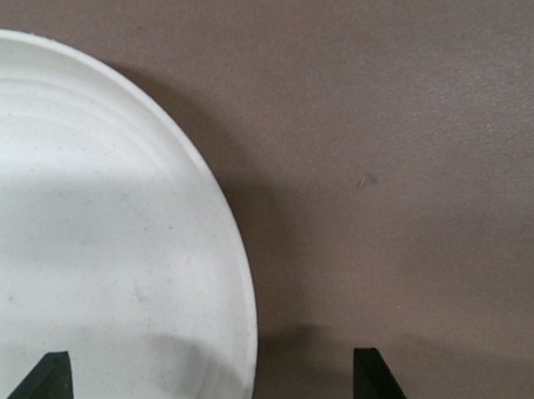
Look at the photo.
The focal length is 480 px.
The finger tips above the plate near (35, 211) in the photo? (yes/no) no
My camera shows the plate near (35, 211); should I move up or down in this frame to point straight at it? up
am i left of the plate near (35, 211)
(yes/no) no
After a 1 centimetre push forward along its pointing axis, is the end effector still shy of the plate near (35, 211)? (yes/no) yes
